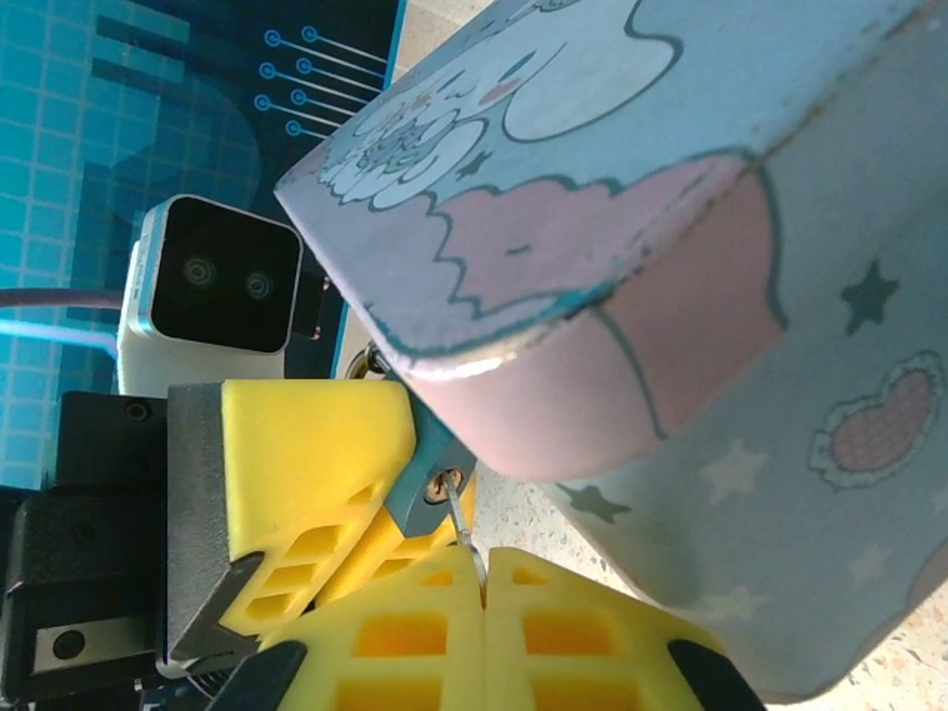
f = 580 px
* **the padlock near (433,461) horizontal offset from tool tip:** Left 0.9 centimetres.
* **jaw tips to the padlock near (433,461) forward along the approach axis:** 1.6 centimetres.
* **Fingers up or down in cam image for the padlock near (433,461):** Up.
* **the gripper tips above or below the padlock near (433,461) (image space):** Below.
